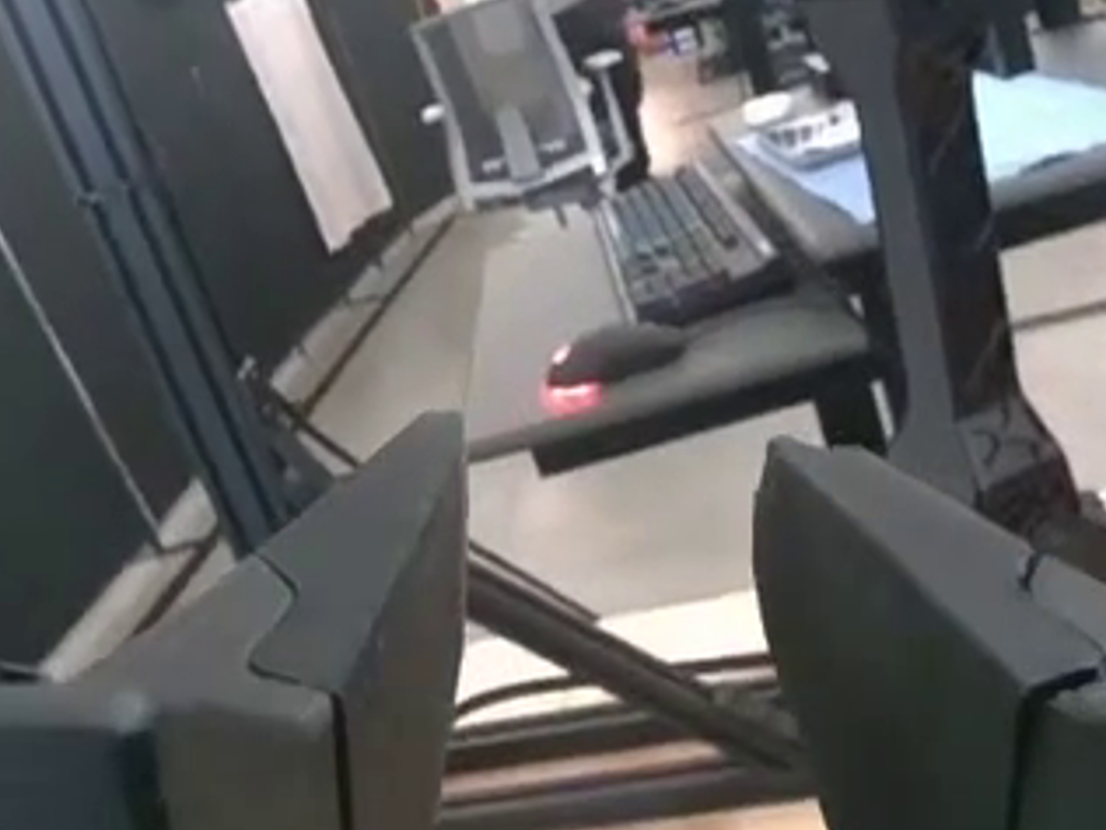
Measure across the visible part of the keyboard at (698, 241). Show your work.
Real span ≈ 14.7 cm
Opposite edges: (613, 272), (751, 222)
Apparent span = sqrt((751 - 613)^2 + (272 - 222)^2) = 147 px
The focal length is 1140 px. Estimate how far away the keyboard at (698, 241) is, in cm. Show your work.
Distance from the camera = focal length * real span / apparent span = 1140 * 14.7 / 147 = 114.0 cm
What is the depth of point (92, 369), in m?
3.172
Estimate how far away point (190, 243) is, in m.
0.549
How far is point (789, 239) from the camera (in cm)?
103.1
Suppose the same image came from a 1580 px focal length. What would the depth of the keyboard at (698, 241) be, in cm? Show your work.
Distance from the camera = focal length * real span / apparent span = 1580 * 14.7 / 147 = 158.0 cm
